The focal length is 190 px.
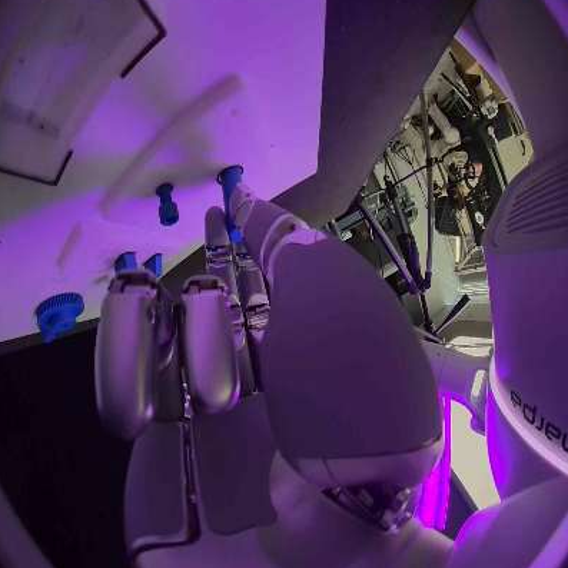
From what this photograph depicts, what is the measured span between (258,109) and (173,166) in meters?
0.060

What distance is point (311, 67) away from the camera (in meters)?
0.087

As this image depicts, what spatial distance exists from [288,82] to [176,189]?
94 millimetres

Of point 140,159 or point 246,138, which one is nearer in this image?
point 140,159

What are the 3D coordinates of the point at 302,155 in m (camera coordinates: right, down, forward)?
(0.019, -0.105, 0.179)

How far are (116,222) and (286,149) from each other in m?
0.147

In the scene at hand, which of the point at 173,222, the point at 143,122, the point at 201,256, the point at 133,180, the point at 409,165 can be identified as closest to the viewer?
the point at 143,122

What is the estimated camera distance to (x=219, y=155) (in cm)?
11.5

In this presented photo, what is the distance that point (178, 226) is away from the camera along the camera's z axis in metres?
0.165

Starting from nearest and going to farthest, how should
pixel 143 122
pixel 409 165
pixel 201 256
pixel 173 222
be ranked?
pixel 143 122, pixel 173 222, pixel 201 256, pixel 409 165

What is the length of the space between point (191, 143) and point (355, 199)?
586mm

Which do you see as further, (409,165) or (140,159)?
(409,165)

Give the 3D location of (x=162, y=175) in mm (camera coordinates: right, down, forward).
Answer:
(-76, -54, 99)

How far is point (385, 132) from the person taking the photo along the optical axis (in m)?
0.206

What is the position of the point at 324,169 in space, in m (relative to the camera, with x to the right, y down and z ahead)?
(0.054, -0.124, 0.240)

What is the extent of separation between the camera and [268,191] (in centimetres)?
21.1

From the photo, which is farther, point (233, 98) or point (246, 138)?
point (246, 138)

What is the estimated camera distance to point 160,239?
16.5 cm

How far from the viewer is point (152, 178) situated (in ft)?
0.315

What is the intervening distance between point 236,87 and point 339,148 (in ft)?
0.529

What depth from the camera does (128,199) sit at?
0.318ft

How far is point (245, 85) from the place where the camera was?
0.080m

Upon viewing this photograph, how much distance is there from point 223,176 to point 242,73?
0.213 ft
